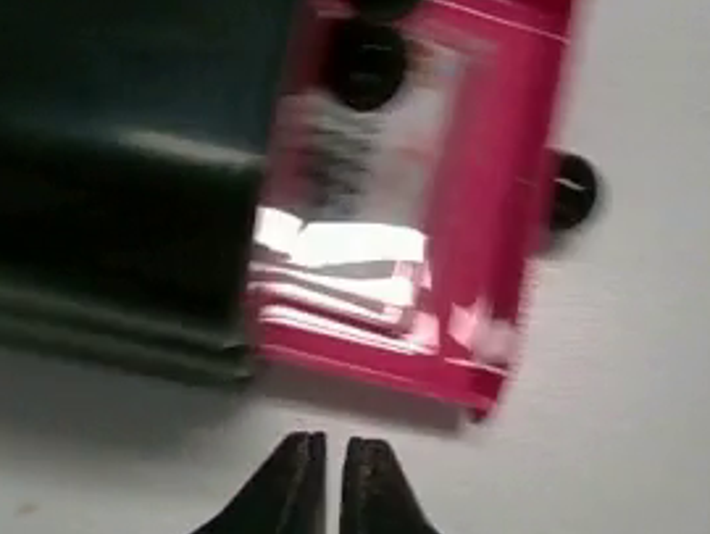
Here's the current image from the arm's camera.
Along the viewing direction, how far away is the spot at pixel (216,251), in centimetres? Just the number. 21.6
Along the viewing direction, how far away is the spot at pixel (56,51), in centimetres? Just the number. 21.2
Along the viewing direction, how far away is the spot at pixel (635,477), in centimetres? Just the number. 38.3
